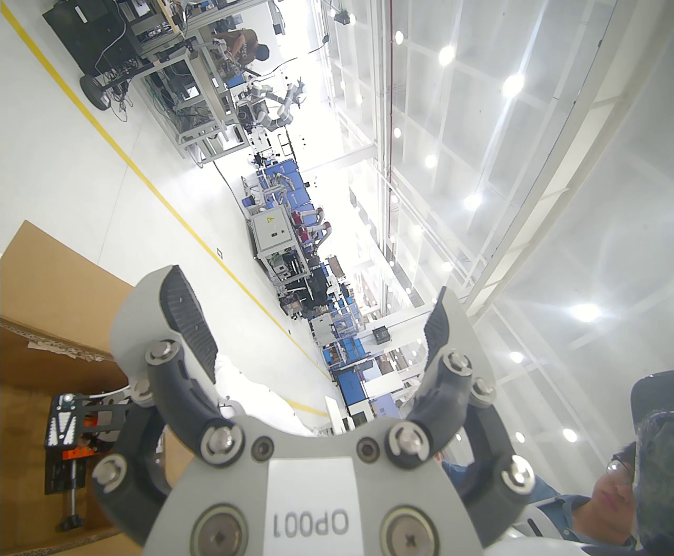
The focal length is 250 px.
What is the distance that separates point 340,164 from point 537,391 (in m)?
7.145

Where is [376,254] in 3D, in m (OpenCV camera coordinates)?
(1.797, -0.640, 8.113)

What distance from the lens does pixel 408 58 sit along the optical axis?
5175mm

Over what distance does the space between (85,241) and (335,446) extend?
166.5cm

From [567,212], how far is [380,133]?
4.719 meters

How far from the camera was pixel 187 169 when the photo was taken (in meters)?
2.970

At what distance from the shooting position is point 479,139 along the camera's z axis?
4.297 m

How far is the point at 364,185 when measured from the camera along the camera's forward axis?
778.2cm

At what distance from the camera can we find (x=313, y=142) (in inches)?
284.98

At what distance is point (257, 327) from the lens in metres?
3.362

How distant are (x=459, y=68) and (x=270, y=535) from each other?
5.924m

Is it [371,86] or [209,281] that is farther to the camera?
[371,86]

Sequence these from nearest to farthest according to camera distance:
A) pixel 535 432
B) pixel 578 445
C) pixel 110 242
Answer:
1. pixel 110 242
2. pixel 578 445
3. pixel 535 432

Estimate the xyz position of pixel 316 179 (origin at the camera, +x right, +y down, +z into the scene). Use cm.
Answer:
(-10.3, -269.8, 716.7)

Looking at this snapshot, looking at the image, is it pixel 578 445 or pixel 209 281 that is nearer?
pixel 209 281

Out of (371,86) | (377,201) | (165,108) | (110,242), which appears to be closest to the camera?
(110,242)

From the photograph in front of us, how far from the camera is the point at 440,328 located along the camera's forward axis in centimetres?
10.1

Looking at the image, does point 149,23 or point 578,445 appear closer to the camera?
point 149,23

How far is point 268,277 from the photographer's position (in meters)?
5.025

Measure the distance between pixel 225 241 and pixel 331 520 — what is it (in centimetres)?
361.1

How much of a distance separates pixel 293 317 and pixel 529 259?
454.4cm

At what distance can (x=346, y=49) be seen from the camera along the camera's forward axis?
21.834 feet

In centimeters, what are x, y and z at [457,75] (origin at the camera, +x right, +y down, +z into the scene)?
(243.3, -352.4, 423.9)
